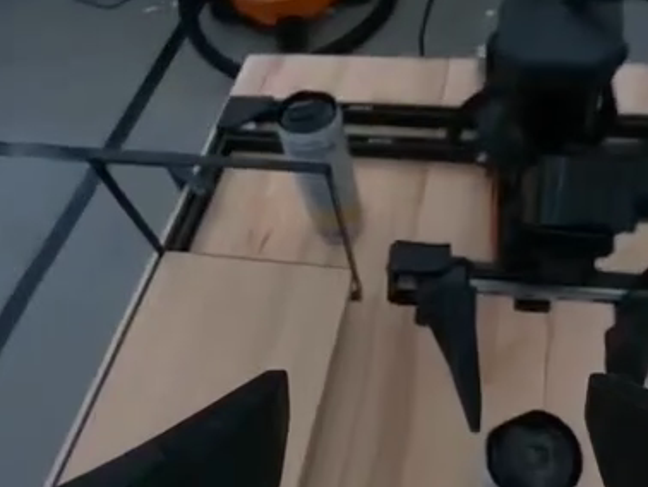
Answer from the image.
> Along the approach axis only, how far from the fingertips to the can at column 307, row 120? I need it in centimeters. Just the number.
40.1
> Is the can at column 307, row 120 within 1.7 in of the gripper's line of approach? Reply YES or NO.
NO.
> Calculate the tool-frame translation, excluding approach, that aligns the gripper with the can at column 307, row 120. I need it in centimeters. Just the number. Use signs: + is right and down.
(-9.2, -4.4)
